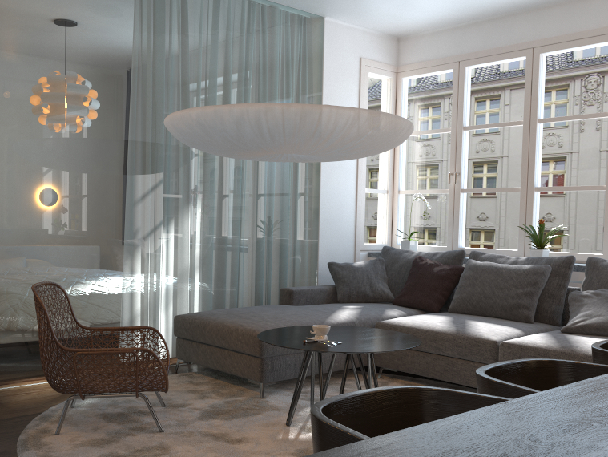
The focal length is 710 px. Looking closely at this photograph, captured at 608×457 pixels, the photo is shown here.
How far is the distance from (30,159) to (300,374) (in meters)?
2.17

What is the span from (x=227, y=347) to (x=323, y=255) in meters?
1.89

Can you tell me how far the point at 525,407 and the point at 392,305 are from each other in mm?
3946

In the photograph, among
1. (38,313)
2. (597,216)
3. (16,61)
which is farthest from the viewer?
(597,216)

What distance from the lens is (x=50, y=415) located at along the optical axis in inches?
145

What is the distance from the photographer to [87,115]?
4.62 metres

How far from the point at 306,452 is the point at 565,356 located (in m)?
1.56

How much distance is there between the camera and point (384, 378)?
4.80 meters

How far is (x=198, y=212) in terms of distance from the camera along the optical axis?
5218 mm

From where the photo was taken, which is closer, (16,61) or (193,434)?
(193,434)

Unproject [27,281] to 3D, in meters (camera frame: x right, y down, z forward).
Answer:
(-1.72, 0.33, 4.36)

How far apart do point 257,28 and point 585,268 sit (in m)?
2.99

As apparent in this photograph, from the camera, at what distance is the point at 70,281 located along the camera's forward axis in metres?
4.56

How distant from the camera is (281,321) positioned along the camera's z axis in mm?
4475

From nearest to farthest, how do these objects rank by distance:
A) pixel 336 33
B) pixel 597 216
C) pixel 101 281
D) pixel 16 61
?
1. pixel 16 61
2. pixel 101 281
3. pixel 336 33
4. pixel 597 216

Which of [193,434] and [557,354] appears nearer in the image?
[193,434]

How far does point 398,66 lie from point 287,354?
3405 mm

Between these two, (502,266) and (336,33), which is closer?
(502,266)

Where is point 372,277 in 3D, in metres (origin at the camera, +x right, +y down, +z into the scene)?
(0.55, 0.39, 5.68)

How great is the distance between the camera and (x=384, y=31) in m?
6.46

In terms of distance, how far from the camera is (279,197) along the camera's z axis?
18.9ft

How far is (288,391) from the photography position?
14.3 feet

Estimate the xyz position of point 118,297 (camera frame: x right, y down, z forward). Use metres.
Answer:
(-1.26, 0.47, 4.79)
